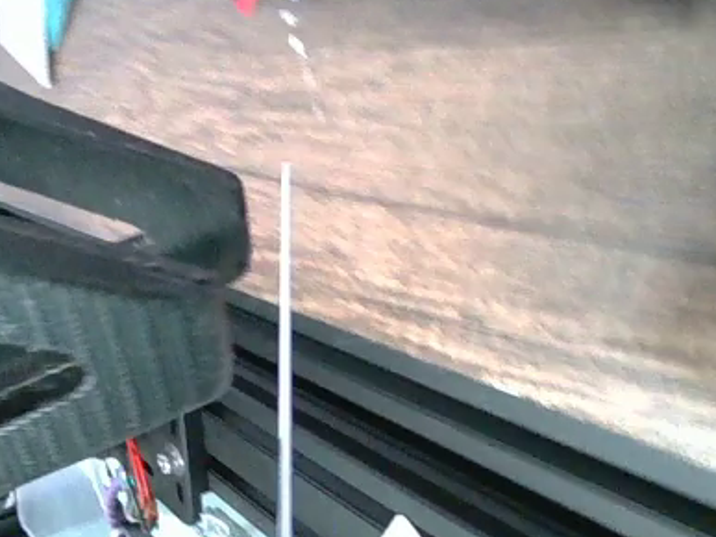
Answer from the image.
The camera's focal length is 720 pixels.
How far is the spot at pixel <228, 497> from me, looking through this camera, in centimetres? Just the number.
30.3
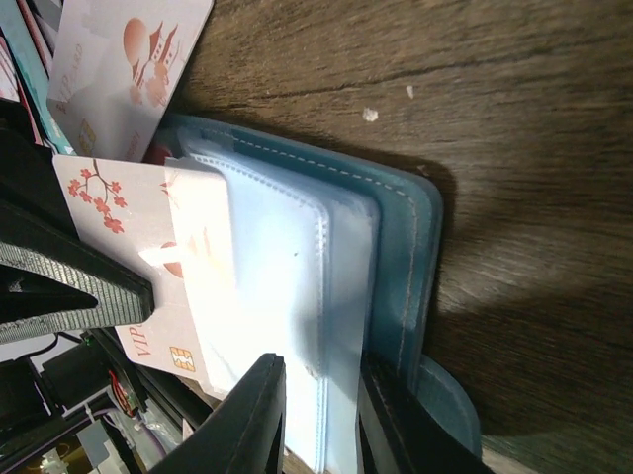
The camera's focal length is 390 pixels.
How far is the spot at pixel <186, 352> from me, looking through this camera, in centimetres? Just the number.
13.5
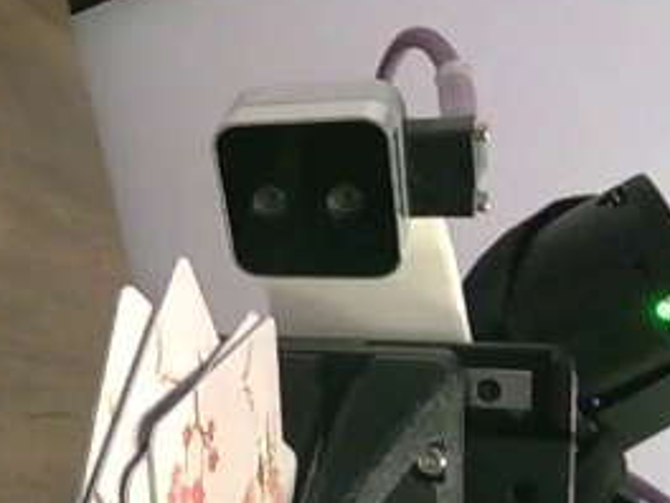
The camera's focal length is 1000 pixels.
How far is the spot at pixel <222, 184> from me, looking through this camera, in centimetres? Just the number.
23.9
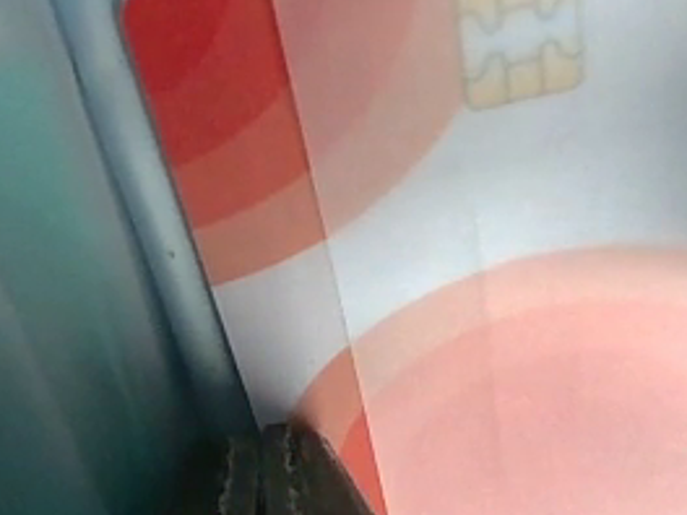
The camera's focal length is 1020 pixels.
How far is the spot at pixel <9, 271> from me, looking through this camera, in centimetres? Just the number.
7.2
